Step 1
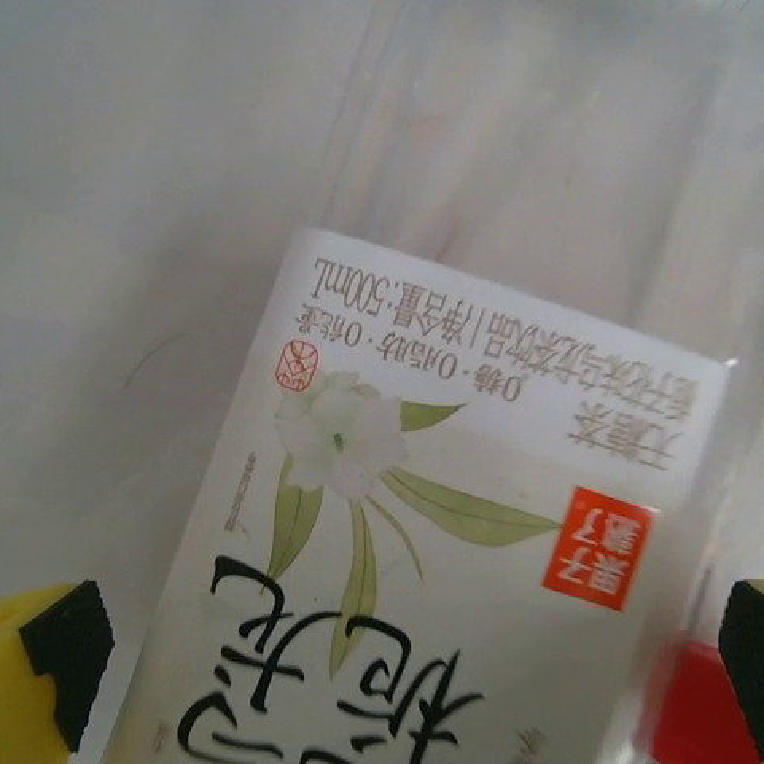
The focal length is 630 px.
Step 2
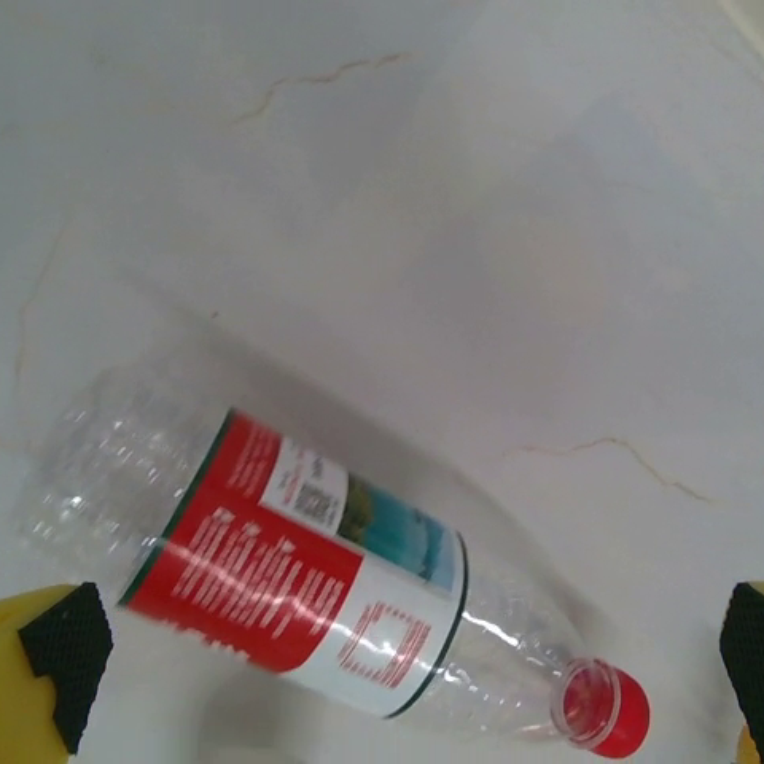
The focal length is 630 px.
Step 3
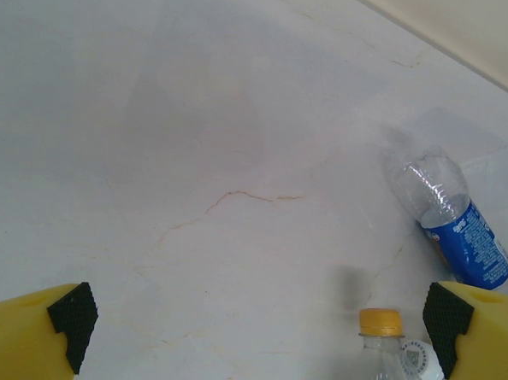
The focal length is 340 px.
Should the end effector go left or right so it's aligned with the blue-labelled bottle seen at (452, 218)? Right.
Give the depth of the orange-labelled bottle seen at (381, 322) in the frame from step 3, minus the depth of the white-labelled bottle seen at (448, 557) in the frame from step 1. 168 millimeters.
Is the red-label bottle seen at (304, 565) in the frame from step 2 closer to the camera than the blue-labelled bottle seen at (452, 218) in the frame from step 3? Yes.
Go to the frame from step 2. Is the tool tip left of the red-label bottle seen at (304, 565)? No.
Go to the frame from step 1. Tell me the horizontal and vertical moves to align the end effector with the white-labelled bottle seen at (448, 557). Right 4 millimeters, up 22 millimeters.
